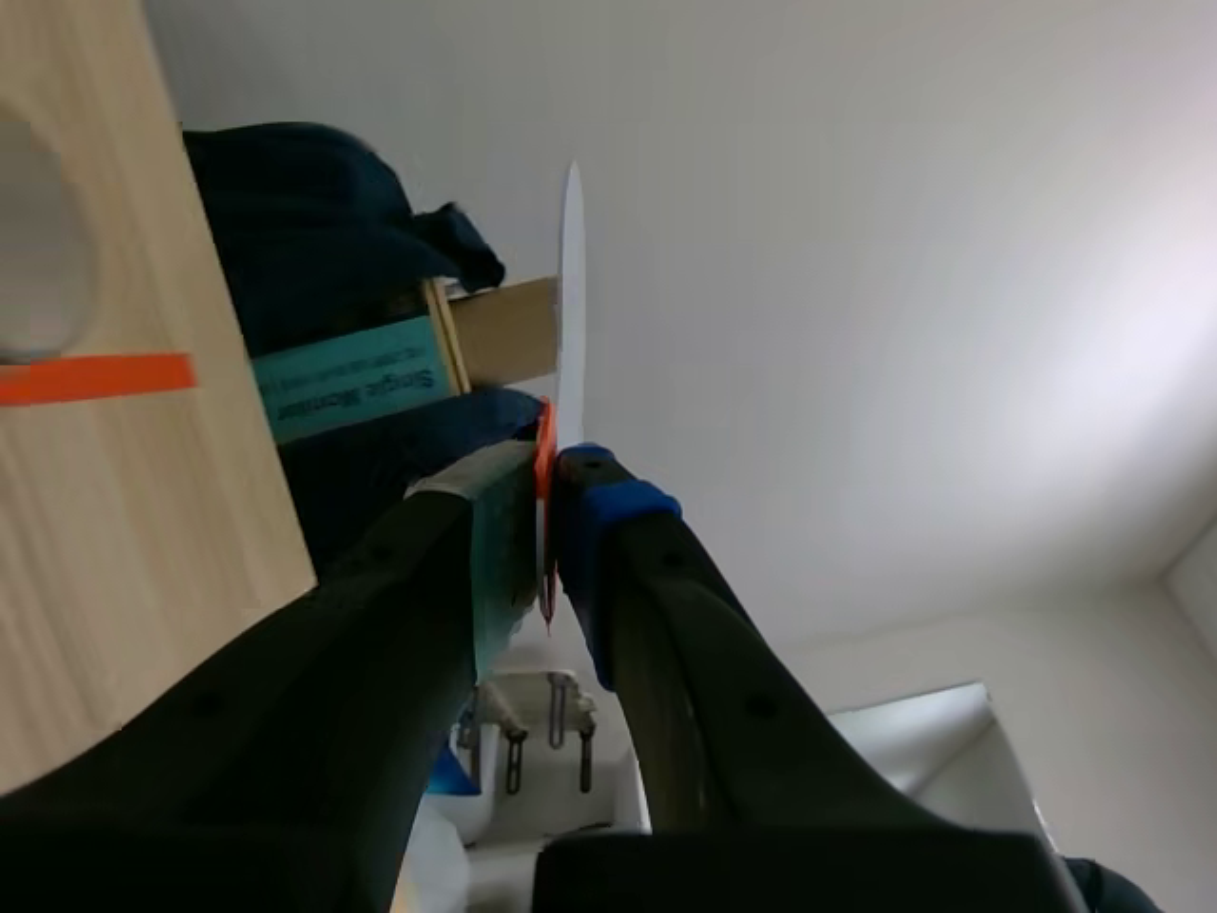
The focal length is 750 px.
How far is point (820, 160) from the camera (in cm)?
96.1
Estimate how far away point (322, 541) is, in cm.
55.2
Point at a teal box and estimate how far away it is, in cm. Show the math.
Pixel: (366, 375)
Endpoints: (341, 337), (363, 421)
Size in the image = √((363 - 341)² + (421 - 337)²) = 87 px
Actual size ≈ 6.5 cm
Distance = focal length · actual size / size in the image = 750 · 6.5 / 87 = 56.0 cm
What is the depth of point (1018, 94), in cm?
91.5
